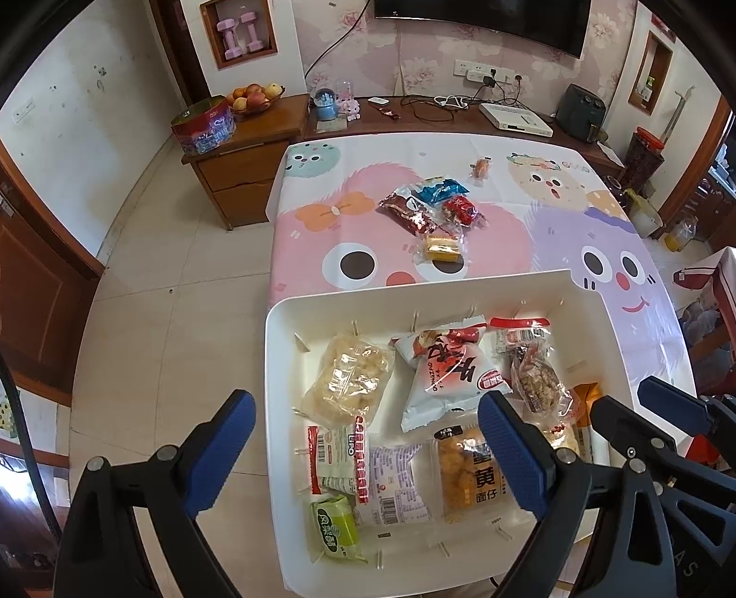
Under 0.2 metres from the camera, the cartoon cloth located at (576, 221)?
No.

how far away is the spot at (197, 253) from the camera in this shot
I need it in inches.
It's about 48.7 inches away.

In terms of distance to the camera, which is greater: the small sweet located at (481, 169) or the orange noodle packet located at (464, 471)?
The small sweet is further away.

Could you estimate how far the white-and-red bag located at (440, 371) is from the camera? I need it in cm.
Maybe 22.0 centimetres.

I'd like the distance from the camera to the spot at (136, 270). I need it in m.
1.235 metres from the camera.

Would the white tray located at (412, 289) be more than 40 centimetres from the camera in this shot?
No.

